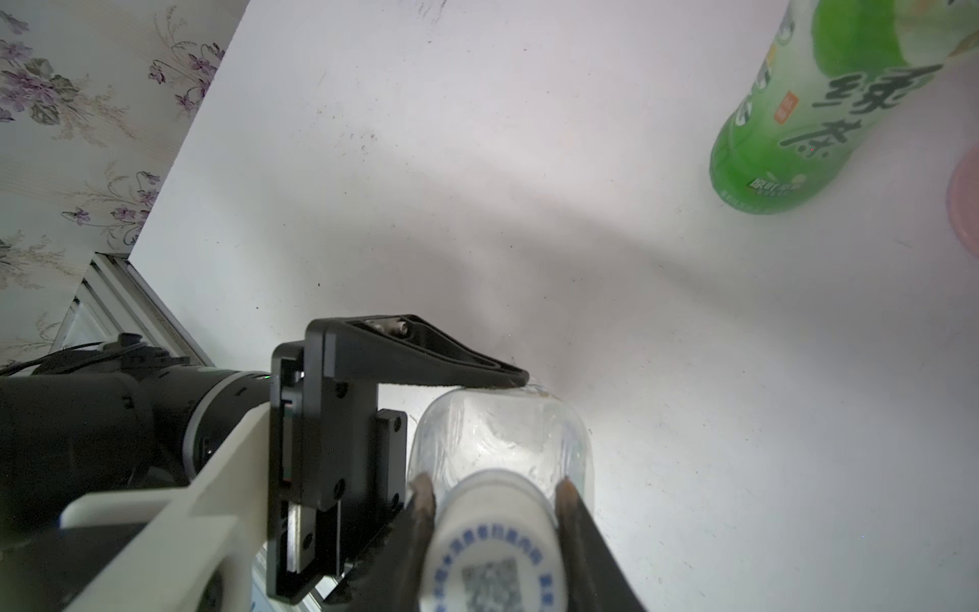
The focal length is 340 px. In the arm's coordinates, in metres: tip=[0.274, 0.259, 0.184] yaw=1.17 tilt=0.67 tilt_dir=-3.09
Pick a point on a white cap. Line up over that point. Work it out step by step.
White cap: at (493, 551)
Going straight down, the gripper lands at: (495, 499)
Offset right in the image ≈ 0.008 m
Offset up in the image ≈ 0.001 m
Image right, in the arm's axes = (cos(yaw), sin(yaw)) = (cos(1.17), sin(1.17)) = (0.390, 0.921)
Image up, in the arm's axes = (-sin(yaw), cos(yaw)) = (-0.921, 0.390)
Move = offset right · image right + offset up · image up = 0.008 · (0.390, 0.921) + 0.001 · (-0.921, 0.390) = (0.002, 0.008) m
New position = tip + move = (0.274, 0.259) + (0.002, 0.008) = (0.276, 0.267) m
Length of the move = √(0.002² + 0.008²) = 0.008 m
Lined up already (within 0.02 m)? 0.008 < 0.02, so yes
